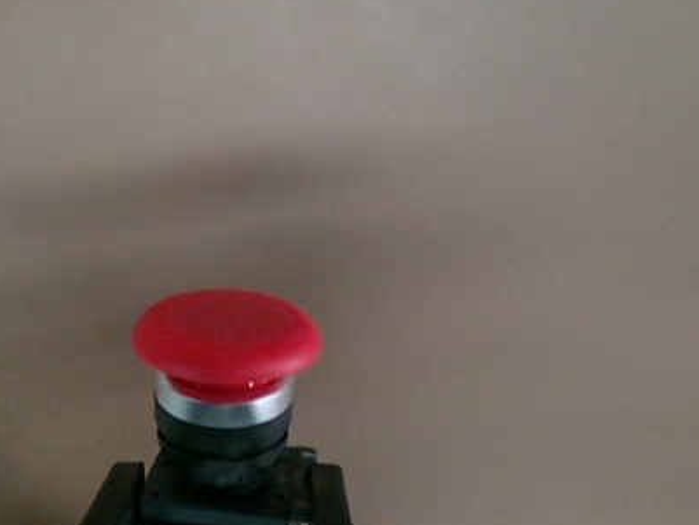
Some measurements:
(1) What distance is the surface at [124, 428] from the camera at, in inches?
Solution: Looks like 16.9 inches.
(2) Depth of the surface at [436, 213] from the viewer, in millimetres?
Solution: About 417 millimetres.
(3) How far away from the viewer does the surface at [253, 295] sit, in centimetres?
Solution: About 15.4 centimetres from the camera.
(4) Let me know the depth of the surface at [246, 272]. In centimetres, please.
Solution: 41.3 centimetres from the camera.
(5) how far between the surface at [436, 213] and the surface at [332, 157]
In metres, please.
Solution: Just about 0.072 metres.
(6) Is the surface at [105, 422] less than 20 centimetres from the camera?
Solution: nope
